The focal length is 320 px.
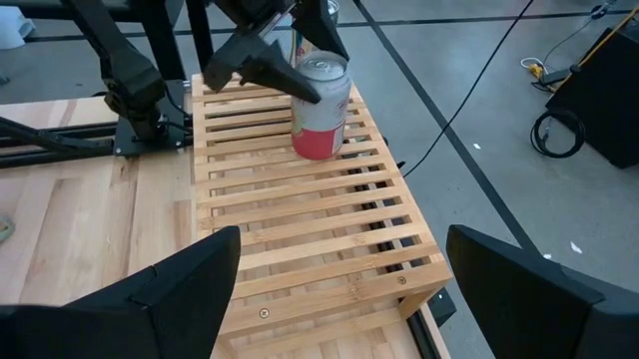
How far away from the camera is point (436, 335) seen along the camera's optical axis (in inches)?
17.39

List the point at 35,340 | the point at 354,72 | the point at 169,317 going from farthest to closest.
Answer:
1. the point at 354,72
2. the point at 169,317
3. the point at 35,340

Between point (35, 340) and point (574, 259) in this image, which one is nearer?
point (35, 340)

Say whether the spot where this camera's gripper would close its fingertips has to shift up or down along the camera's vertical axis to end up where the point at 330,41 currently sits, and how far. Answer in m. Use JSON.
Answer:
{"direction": "up", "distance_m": 0.170}

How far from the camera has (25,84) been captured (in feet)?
6.27

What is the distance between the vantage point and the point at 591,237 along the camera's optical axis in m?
1.60

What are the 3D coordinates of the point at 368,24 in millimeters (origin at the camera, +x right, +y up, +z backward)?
(442, 1326, -2739)

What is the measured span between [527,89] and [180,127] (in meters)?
2.54

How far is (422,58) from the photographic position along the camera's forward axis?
2.46 meters

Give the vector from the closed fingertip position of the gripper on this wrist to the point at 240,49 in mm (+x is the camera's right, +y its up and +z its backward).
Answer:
(-74, 126, -156)

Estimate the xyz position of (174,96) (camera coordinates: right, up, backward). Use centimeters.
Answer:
(-30.1, 17.8, -68.3)

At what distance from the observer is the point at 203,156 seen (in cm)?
41.3

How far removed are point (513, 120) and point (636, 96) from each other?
0.57m

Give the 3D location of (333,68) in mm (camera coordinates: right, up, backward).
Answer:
(18, 119, -344)

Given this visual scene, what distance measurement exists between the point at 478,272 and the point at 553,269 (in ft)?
0.07

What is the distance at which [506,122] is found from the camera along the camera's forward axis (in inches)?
82.20

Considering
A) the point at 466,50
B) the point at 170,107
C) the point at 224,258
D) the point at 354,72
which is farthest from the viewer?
the point at 466,50

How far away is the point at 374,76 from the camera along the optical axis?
2275 millimetres

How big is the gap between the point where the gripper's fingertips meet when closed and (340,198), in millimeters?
278

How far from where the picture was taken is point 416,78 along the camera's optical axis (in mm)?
2294

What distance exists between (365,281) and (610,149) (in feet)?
7.77

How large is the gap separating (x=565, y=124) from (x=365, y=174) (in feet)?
7.13

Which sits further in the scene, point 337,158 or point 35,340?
point 337,158

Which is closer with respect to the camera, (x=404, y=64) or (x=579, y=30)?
(x=404, y=64)

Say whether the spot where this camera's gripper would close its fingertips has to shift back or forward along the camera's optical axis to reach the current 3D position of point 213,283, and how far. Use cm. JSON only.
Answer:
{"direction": "back", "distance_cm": 2.5}

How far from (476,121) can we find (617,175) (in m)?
0.84

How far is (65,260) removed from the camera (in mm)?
483
